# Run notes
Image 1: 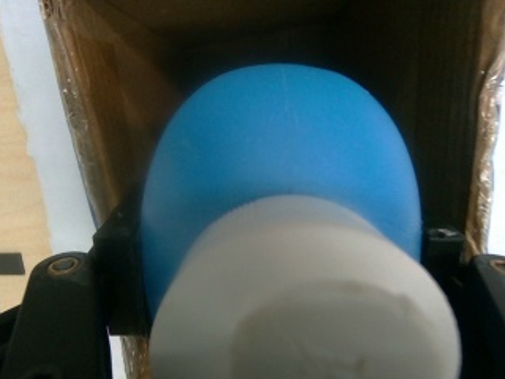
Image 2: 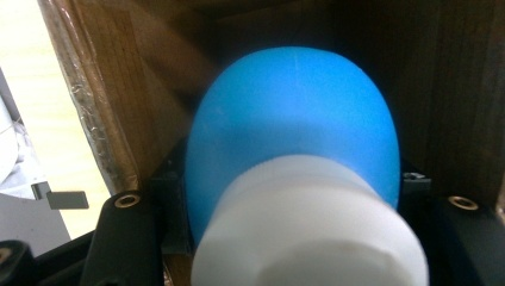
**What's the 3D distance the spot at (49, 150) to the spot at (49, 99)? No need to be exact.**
56 millimeters.

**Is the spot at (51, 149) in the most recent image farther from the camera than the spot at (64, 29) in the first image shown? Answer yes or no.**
Yes.

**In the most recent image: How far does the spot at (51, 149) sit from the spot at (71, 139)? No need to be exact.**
30 millimeters.

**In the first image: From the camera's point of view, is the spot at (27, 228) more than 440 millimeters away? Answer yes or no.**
No.

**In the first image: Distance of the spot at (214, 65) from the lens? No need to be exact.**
231 millimeters.

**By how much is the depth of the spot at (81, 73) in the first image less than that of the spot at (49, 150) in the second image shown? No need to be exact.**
192 millimeters.

